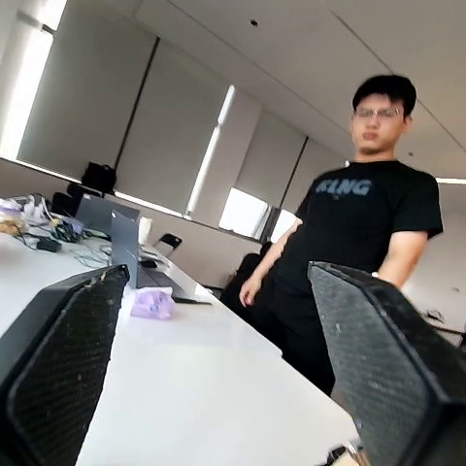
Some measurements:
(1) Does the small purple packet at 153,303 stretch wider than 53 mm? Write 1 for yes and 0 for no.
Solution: 1
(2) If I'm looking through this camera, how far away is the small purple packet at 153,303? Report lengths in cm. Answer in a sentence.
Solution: The small purple packet at 153,303 appears at a camera distance of 80.2 cm.
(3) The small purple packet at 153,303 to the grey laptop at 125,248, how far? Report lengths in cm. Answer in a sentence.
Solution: The segment joining the small purple packet at 153,303 and the grey laptop at 125,248 has a length of 30.8 cm.
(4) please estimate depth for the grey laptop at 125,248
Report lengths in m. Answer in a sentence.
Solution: From where the picture was taken, the grey laptop at 125,248 is about 1.027 m away.
